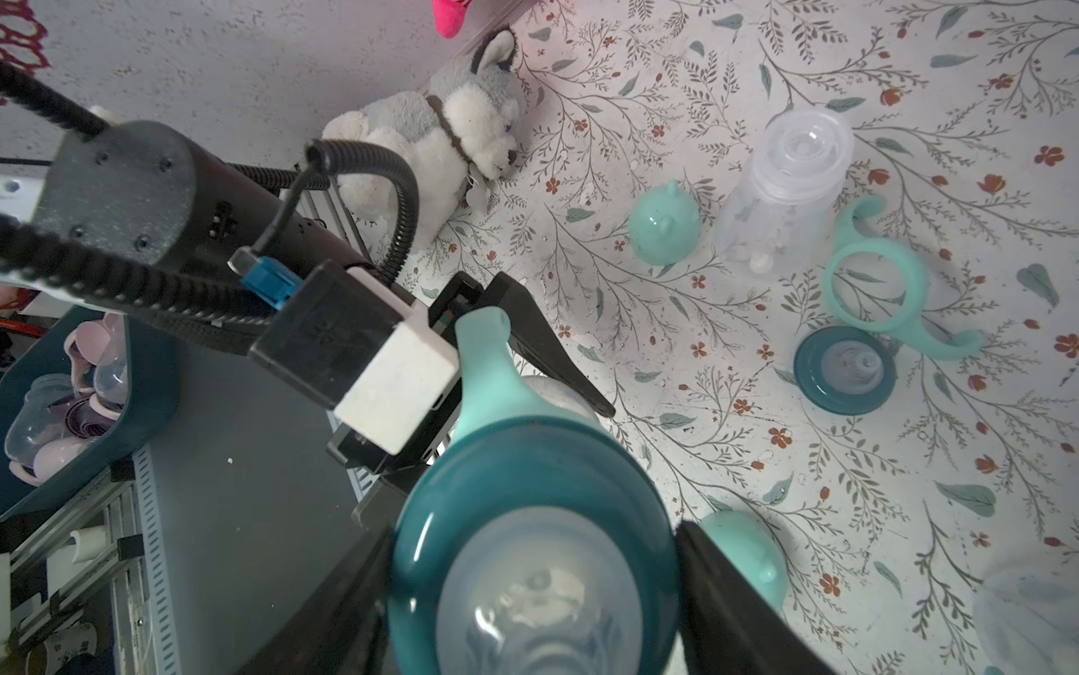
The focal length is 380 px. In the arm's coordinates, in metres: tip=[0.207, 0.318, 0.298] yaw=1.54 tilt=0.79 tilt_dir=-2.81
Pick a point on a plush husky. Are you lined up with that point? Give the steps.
Plush husky: at (444, 134)
Where the gripper would land if lowered straight down: (637, 471)
Error right in the image ≈ -0.173 m
Error up in the image ≈ 0.319 m
Image right, in the arm's axes = (cos(yaw), sin(yaw)) = (cos(1.54), sin(1.54)) = (0.031, 1.000)
Image up, in the arm's axes = (-sin(yaw), cos(yaw)) = (-1.000, 0.031)
Move = error right × image right + error up × image up = -0.173 × (0.031, 1.000) + 0.319 × (-1.000, 0.031) = (-0.324, -0.163) m
Target = tip + move = (0.207, 0.318) + (-0.324, -0.163) = (-0.117, 0.155) m
Distance to move = √((-0.324)² + (-0.163)²) = 0.363 m
Lined up (within 0.02 m)? 0.363 ≥ 0.02, so no
